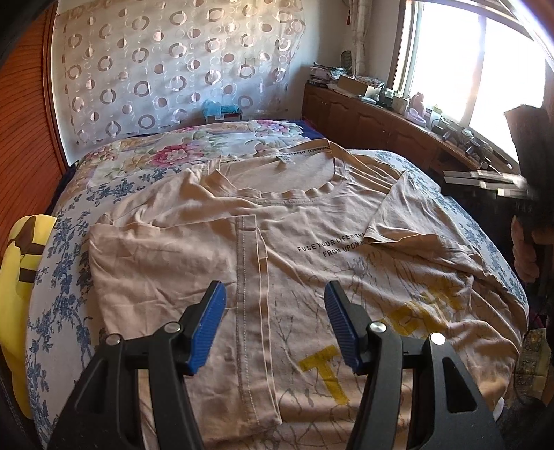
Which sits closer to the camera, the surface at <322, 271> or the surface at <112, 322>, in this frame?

surface at <112, 322>

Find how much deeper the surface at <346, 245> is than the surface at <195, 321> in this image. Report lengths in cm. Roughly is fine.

13

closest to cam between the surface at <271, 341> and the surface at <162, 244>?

surface at <271, 341>

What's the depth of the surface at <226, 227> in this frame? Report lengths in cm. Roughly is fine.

20

